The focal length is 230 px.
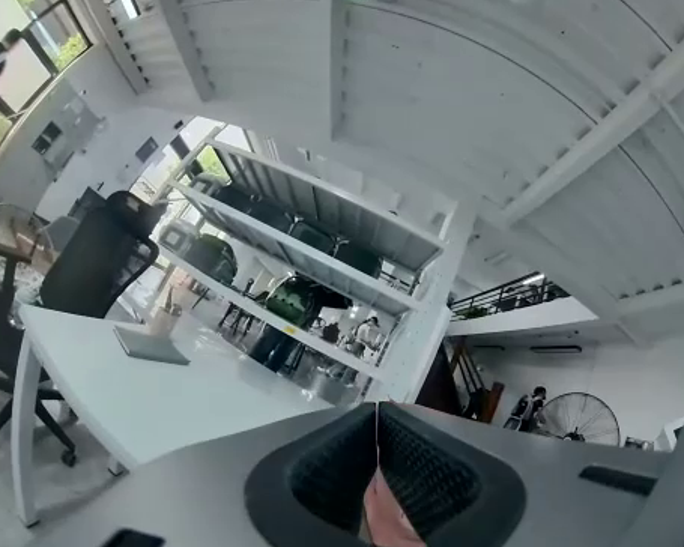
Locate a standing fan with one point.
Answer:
(581,415)

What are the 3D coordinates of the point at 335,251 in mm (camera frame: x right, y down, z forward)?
(-43, -153, 1609)

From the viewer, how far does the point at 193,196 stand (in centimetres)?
164.1

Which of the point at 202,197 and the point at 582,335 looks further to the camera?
the point at 582,335

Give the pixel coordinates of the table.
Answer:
[154, 379]

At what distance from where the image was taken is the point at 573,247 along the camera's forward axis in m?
1.961

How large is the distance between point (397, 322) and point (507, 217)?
1751mm

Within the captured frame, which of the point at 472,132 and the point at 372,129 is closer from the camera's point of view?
the point at 472,132

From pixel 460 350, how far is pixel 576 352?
339.9cm

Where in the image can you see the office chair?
(93, 250)

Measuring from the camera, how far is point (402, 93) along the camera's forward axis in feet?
6.112

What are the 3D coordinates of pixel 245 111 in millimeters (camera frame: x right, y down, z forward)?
(-1400, -2259, 2838)

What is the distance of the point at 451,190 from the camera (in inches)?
92.25

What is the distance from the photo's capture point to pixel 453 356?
20.524 ft

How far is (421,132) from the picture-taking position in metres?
2.135

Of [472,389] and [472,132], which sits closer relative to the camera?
[472,132]

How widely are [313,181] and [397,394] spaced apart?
181.3 cm

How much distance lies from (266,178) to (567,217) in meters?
3.095

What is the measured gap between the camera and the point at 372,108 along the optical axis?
2192 millimetres

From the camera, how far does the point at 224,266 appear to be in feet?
5.679
